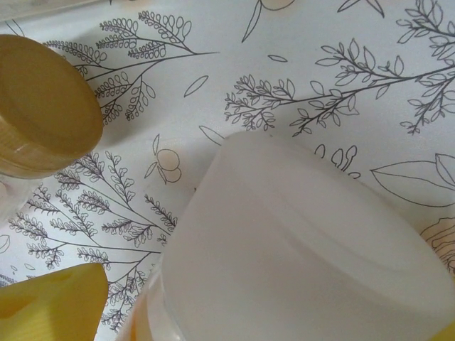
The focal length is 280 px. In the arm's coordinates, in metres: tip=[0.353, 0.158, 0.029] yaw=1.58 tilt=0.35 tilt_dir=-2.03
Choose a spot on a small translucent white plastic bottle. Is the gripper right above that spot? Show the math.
Small translucent white plastic bottle: pixel (285, 250)
Going straight down, the gripper lands at: (245, 249)
Offset right in the image ≈ 0.016 m
Offset up in the image ≈ 0.012 m
Image right, in the arm's axes = (cos(yaw), sin(yaw)) = (cos(1.58), sin(1.58)) = (-0.009, 1.000)
Image up, in the arm's axes = (-sin(yaw), cos(yaw)) = (-1.000, -0.009)
Move = offset right × image right + offset up × image up = 0.016 × (-0.009, 1.000) + 0.012 × (-1.000, -0.009) = (-0.012, 0.016) m
Goal = tip + move = (0.353, 0.158) + (-0.012, 0.016) = (0.341, 0.174) m
Distance to move = √((-0.012)² + 0.016²) = 0.02000 m
Lined up (within 0.02 m)? 0.02000 ≥ 0.02, so no
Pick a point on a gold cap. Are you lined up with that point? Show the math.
Gold cap: pixel (51, 117)
Going straight down, the gripper lands at: (245, 249)
Offset right in the image ≈ -0.050 m
Offset up in the image ≈ 0.053 m
Image right, in the arm's axes = (cos(yaw), sin(yaw)) = (cos(1.58), sin(1.58)) = (-0.009, 1.000)
Image up, in the arm's axes = (-sin(yaw), cos(yaw)) = (-1.000, -0.009)
Move = offset right × image right + offset up × image up = -0.050 × (-0.009, 1.000) + 0.053 × (-1.000, -0.009) = (-0.053, -0.050) m
Goal = tip + move = (0.353, 0.158) + (-0.053, -0.050) = (0.300, 0.108) m
Distance to move = √((-0.053)² + (-0.050)²) = 0.073 m
Lined up (within 0.02 m)? 0.073 ≥ 0.02, so no
